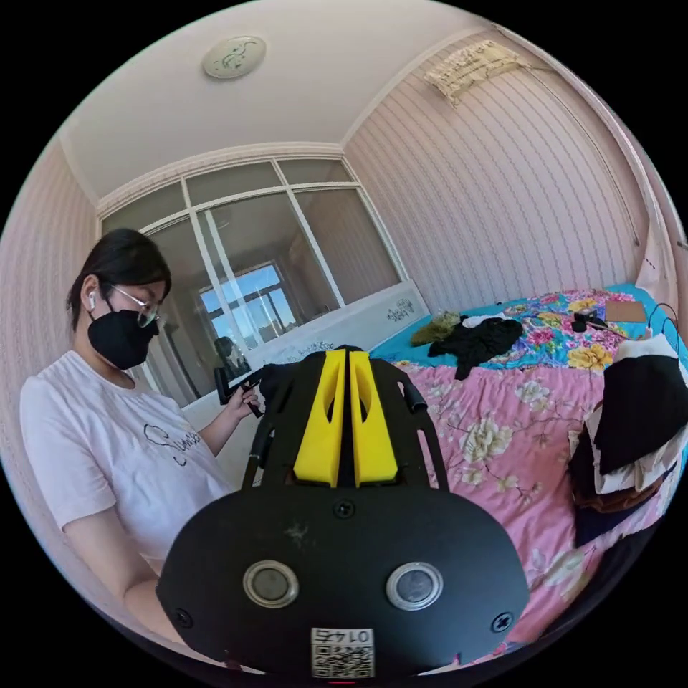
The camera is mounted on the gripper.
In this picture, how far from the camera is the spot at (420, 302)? Estimated at 2378 mm.
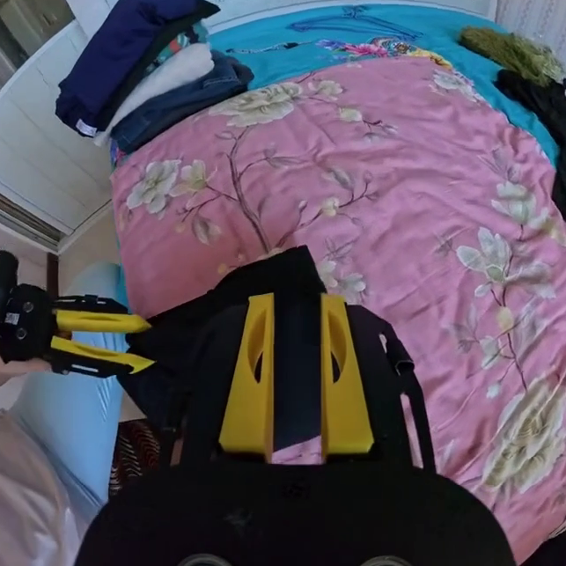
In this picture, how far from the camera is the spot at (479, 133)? Estimated at 347 mm.
